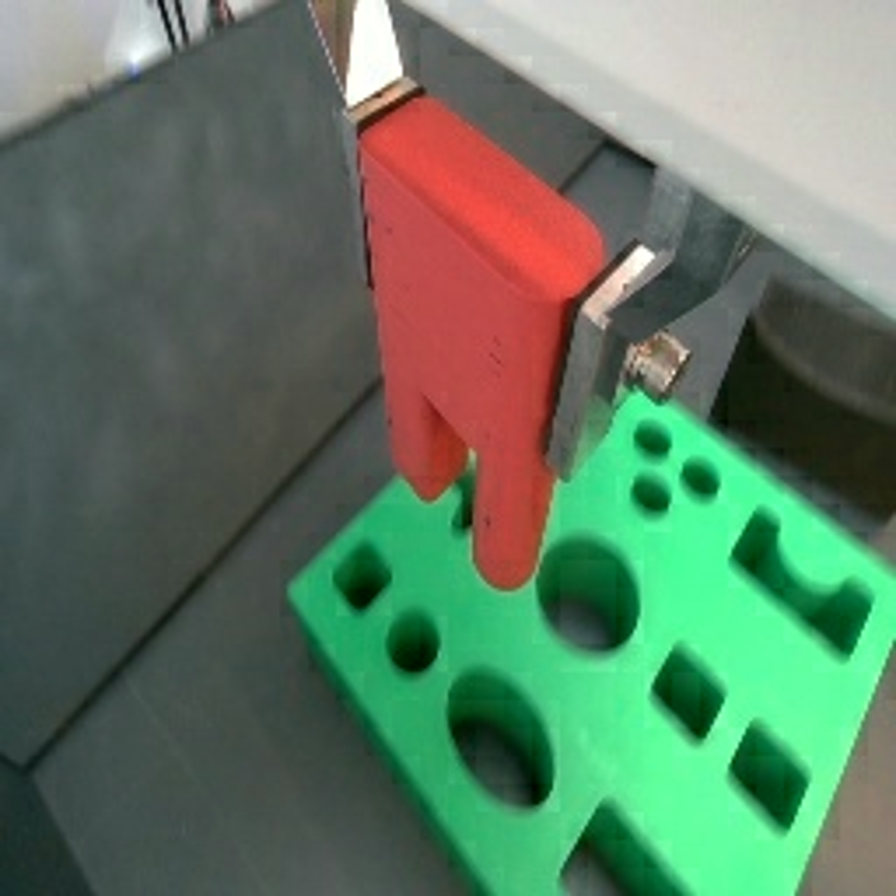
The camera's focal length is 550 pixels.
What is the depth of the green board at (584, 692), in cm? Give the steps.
Real size ≈ 24.3 cm
Opposite edges: (421, 803), (829, 526)
Apparent size = √((829 − 421)² + (803 − 526)²) = 493 px
Distance = focal length × real size / apparent size = 550 × 24.3 / 493 = 27.1 cm
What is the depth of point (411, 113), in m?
0.136
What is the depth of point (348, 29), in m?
0.127
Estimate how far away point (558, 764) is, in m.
0.240
